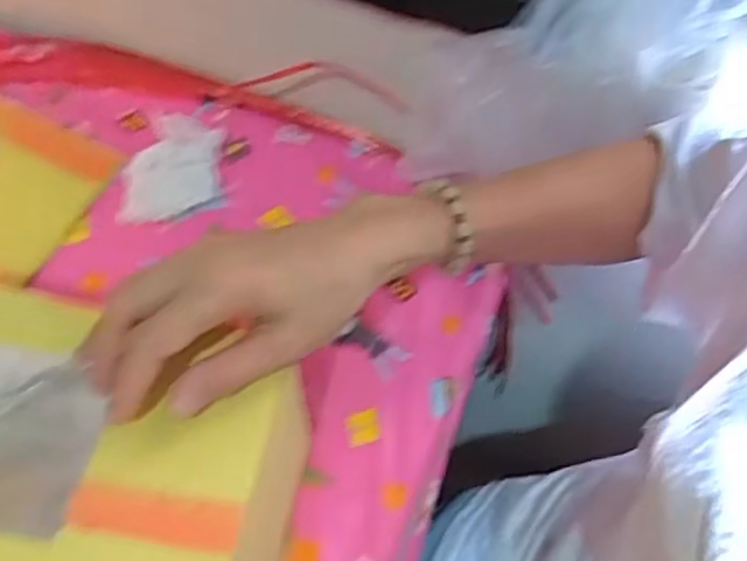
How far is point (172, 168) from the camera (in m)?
0.561
